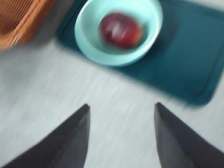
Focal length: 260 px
What is the forward (approach-axis) distance from the jaw tips to the small dark purple plum at (120,29) (cm)? A rough figure will do. Answer in JSON. -> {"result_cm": 25}
